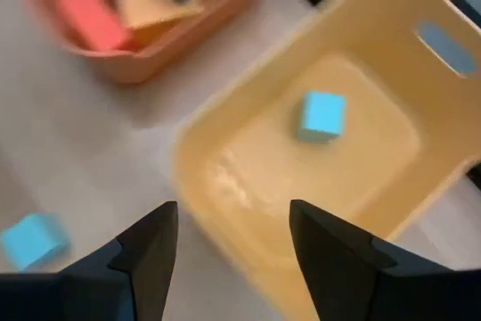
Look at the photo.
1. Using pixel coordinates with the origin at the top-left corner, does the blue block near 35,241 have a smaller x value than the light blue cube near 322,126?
Yes.
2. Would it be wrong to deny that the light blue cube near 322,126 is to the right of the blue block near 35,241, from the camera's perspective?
Yes.
